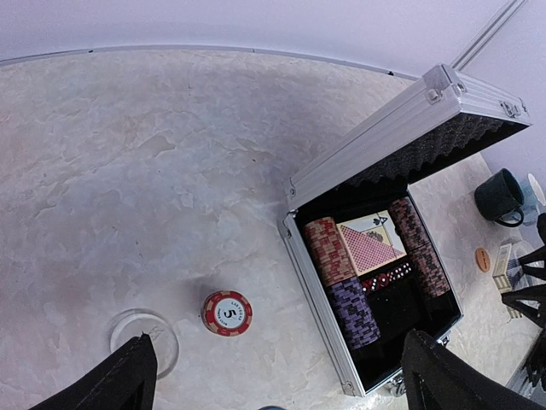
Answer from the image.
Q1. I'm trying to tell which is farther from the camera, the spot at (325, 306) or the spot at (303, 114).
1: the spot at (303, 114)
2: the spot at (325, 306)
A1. 1

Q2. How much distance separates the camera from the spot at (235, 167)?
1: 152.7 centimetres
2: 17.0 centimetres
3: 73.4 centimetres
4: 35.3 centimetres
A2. 4

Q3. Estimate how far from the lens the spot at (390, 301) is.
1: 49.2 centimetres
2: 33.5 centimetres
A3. 2

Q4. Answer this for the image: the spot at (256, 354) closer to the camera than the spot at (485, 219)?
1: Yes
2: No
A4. 1

